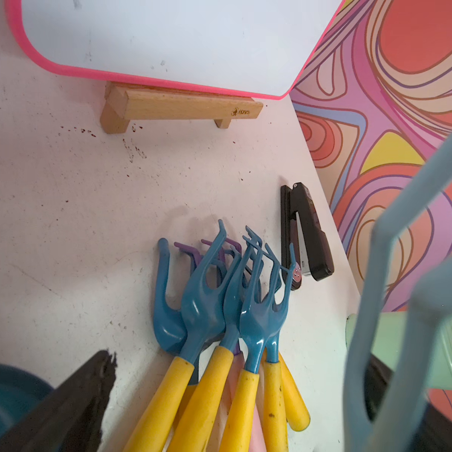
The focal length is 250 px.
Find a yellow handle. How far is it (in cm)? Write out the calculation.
Location: (148, 438)
Edges: (149, 403), (174, 416)
Size in the image = √((174 − 149)² + (416 − 403)²) = 28 px
True size ≈ 1.9 cm
Distance = focal length × true size / size in the image = 250 × 1.9 / 28 = 17.0 cm
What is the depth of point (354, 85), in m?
0.536
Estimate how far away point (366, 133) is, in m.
0.536
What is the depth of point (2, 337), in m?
0.144
